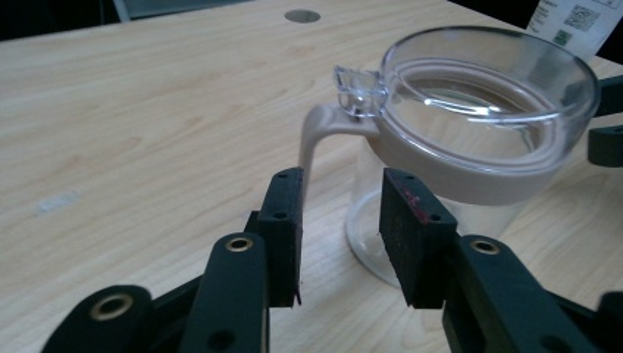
### camera to point (212,136) distance pls
(Unit: cm) Number only.
25.2

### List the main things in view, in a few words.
clear pitcher, black gripper, wooden table, printed label

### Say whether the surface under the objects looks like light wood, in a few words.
Yes, it does.

### What's the distance from my viewpoint to the thin beige handle located at (310,128) (cm)? Number only.
12.9

### Quick one: point (393,37) nearer the lens than point (354,130)? Return a boolean.
false

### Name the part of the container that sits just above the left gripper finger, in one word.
handle

